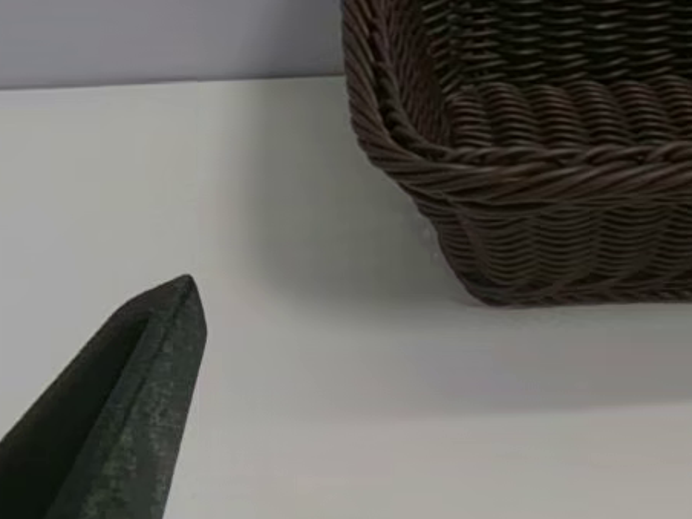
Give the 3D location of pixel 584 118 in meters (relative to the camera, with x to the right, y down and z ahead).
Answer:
(0.108, -0.063, 0.442)

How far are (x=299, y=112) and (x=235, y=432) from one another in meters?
0.186

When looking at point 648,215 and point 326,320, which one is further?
point 326,320

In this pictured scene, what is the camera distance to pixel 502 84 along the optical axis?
18.26 inches

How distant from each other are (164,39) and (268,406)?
21.3cm

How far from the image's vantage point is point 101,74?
1.671 feet

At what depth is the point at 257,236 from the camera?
427 mm

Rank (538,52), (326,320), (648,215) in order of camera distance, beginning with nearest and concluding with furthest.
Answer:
(648,215)
(326,320)
(538,52)

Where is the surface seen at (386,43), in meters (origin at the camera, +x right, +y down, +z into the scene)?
(0.015, -0.072, 0.339)

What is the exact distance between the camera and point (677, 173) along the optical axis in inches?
11.15

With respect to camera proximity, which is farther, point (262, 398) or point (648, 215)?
point (262, 398)

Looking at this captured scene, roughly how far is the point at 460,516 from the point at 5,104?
0.316 metres

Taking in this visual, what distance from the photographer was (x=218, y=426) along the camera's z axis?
358mm

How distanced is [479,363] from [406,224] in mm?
82

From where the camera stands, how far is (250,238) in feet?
1.398

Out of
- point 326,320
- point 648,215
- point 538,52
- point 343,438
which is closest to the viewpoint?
point 648,215

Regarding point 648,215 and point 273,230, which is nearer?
point 648,215

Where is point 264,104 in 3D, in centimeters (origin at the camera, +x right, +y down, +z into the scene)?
(-3.7, -7.3, 49.2)

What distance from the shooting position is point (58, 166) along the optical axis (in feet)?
1.549

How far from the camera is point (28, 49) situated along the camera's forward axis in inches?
19.74

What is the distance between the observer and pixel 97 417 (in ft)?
0.316

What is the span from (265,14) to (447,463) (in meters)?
0.246
